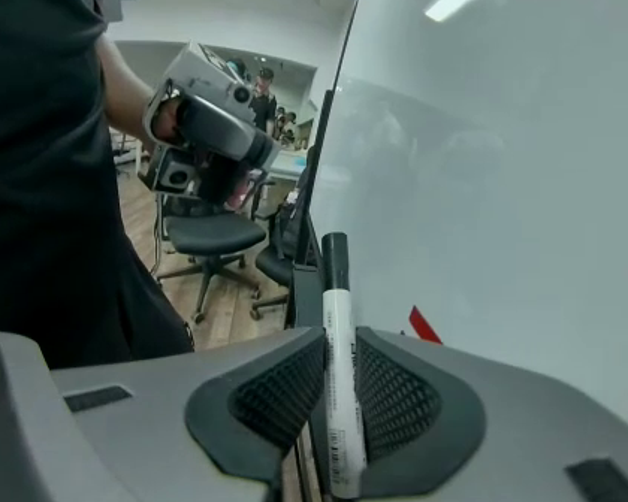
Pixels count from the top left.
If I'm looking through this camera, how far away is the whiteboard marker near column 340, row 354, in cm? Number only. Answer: 12
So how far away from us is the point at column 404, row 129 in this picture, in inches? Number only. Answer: 6
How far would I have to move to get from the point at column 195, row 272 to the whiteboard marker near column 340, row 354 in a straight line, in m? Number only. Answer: 1.69
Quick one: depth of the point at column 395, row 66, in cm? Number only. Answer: 18
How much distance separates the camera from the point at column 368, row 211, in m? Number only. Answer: 0.22
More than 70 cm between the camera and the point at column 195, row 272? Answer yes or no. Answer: yes
